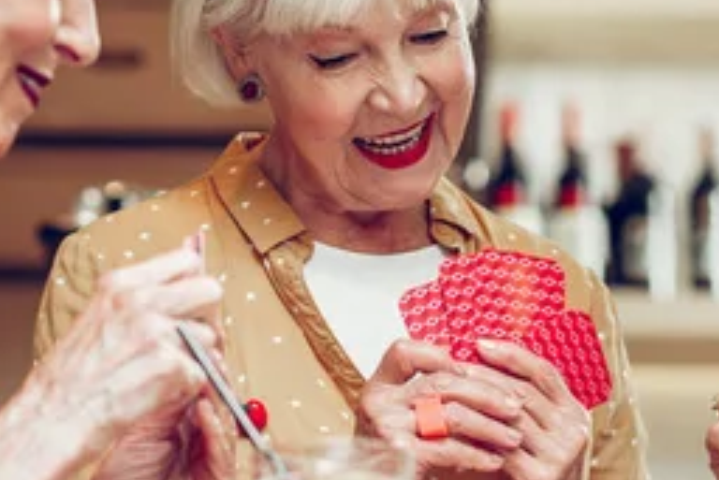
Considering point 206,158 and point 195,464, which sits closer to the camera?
point 195,464

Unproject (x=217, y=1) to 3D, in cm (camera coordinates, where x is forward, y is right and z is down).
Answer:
(226, -15, -25)

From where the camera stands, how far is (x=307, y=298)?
2195mm

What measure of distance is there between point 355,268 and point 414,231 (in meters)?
0.08

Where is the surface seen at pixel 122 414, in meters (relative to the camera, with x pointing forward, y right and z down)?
(1.41, -0.15, 0.11)

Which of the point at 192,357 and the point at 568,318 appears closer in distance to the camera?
the point at 192,357

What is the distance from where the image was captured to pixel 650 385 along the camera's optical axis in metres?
4.40

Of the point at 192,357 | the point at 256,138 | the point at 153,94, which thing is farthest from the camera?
the point at 153,94

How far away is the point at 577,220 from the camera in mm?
4343

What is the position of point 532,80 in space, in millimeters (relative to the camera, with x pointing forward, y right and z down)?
(4564, 367, -340)

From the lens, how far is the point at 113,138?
4.03m

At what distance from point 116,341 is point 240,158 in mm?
936

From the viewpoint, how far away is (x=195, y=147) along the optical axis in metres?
4.03

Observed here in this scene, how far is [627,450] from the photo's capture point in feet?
7.31

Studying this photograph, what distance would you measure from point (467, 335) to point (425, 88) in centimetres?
30

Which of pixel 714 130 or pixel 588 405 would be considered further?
pixel 714 130

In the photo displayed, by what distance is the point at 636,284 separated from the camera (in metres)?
4.34

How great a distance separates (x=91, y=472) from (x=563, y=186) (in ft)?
8.56

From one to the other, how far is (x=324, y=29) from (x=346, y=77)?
53 mm

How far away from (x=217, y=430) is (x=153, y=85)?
2301mm

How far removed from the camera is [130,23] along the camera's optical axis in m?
3.79

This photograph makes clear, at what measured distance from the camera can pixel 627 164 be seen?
171 inches

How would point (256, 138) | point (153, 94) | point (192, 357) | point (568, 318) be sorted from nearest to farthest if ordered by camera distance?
point (192, 357), point (568, 318), point (256, 138), point (153, 94)
